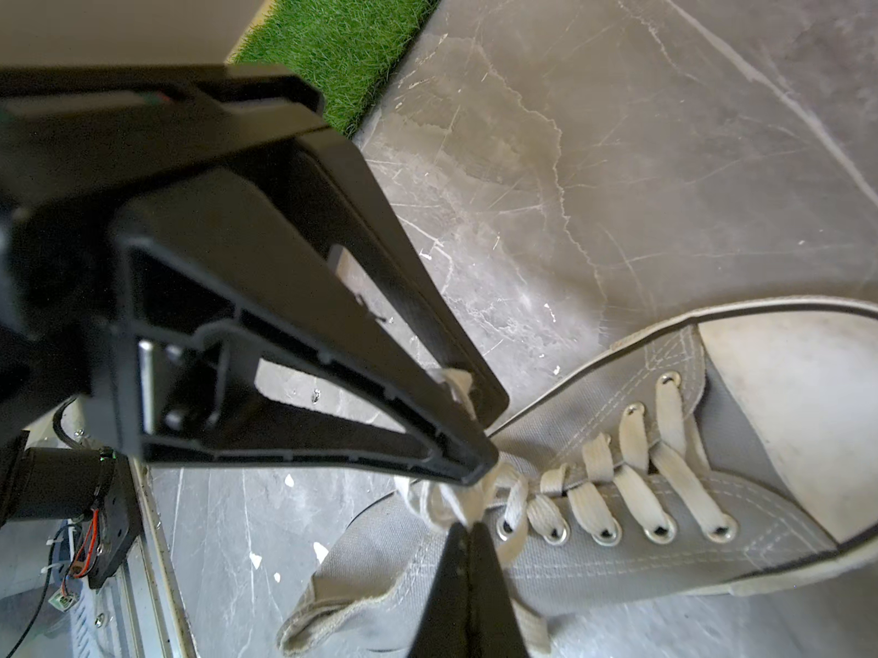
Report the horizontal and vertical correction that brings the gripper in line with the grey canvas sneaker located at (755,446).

Right: 9.0 cm, then up: 0.7 cm.

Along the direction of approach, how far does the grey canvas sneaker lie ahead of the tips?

2.6 cm.

